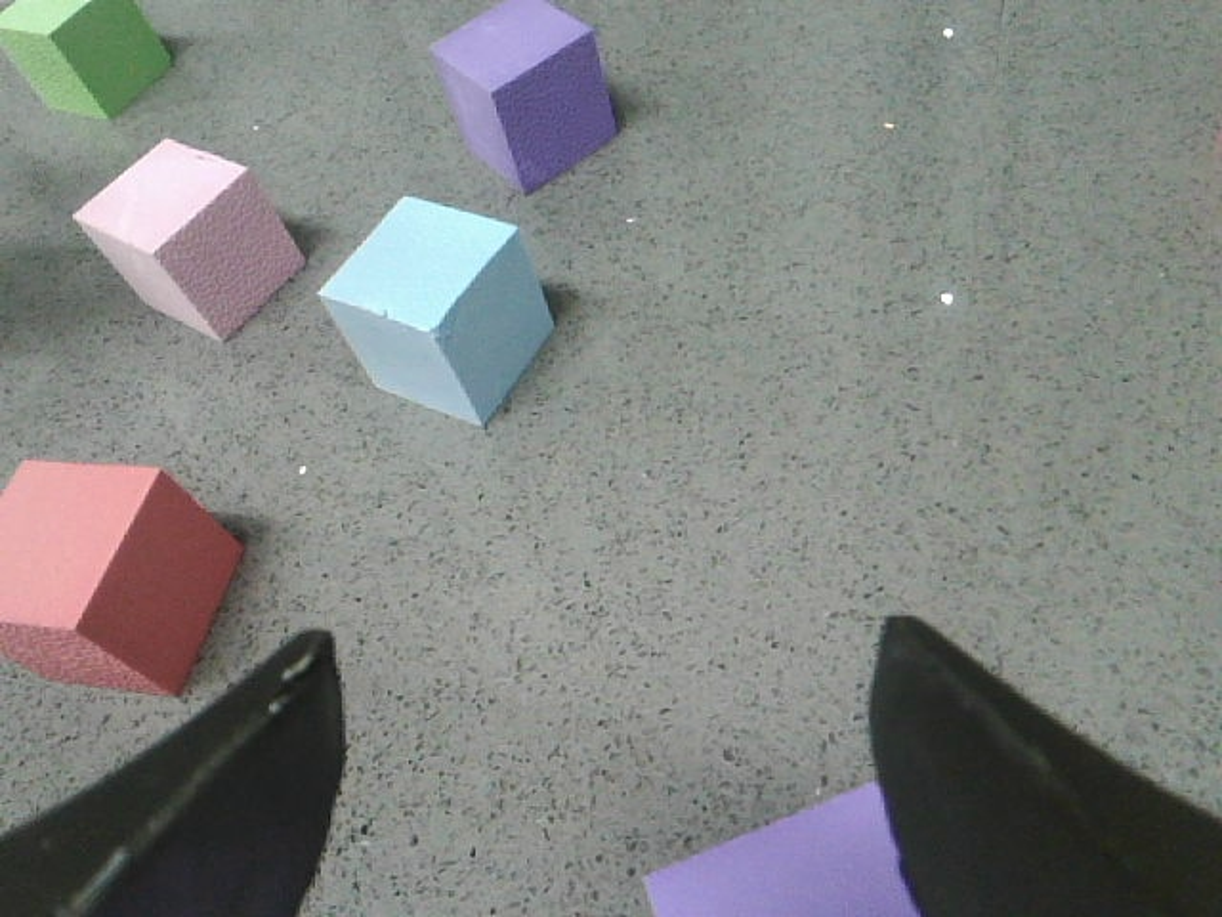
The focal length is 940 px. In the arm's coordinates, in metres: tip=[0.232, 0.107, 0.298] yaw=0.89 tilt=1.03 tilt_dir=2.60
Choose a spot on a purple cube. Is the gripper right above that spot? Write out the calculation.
Purple cube: at (520, 71)
Going straight down, the gripper lands at: (763, 910)
Offset right in the picture ≈ -0.069 m
Offset up in the picture ≈ 0.349 m
Picture right, in the arm's axes = (cos(yaw), sin(yaw)) = (cos(0.89), sin(0.89)) = (0.629, 0.777)
Picture up, in the arm's axes = (-sin(yaw), cos(yaw)) = (-0.777, 0.629)
Move = offset right × picture right + offset up × picture up = -0.069 × (0.629, 0.777) + 0.349 × (-0.777, 0.629) = (-0.315, 0.166) m
New position = tip + move = (0.232, 0.107) + (-0.315, 0.166) = (-0.083, 0.273) m
Length of the move = √((-0.315)² + 0.166²) = 0.356 m
Lined up (within 0.02 m)? 0.356 ≥ 0.02, so no
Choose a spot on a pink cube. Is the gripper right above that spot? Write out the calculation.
Pink cube: at (184, 224)
Going straight down, the gripper lands at: (763, 910)
Offset right in the picture ≈ -0.217 m
Offset up in the picture ≈ 0.280 m
Picture right, in the arm's axes = (cos(yaw), sin(yaw)) = (cos(0.89), sin(0.89)) = (0.629, 0.777)
Picture up, in the arm's axes = (-sin(yaw), cos(yaw)) = (-0.777, 0.629)
Move = offset right × picture right + offset up × picture up = -0.217 × (0.629, 0.777) + 0.280 × (-0.777, 0.629) = (-0.354, 0.008) m
New position = tip + move = (0.232, 0.107) + (-0.354, 0.008) = (-0.122, 0.115) m
Length of the move = √((-0.354)² + 0.008²) = 0.354 m
Lined up (within 0.02 m)? 0.354 ≥ 0.02, so no
